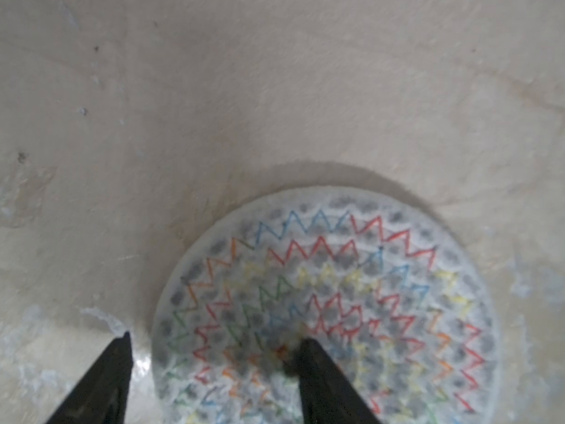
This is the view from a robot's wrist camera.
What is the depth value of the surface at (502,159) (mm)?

Around 109 mm.

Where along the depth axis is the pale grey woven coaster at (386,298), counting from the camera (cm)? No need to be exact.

Close to 11 cm.

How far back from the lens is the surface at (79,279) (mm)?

It's 93 mm away.

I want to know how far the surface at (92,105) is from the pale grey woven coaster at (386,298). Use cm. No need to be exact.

roughly 11 cm

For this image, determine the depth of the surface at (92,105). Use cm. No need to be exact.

Roughly 8 cm.

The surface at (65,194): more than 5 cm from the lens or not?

yes

